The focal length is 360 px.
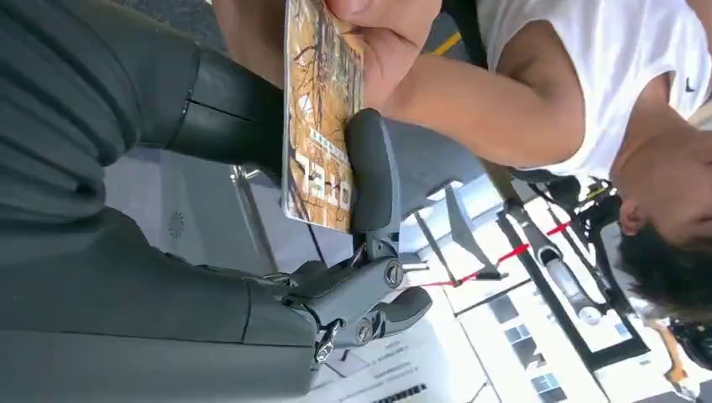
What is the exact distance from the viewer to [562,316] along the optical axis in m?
4.714

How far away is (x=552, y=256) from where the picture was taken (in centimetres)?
156.4

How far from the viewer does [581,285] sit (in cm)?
149.9
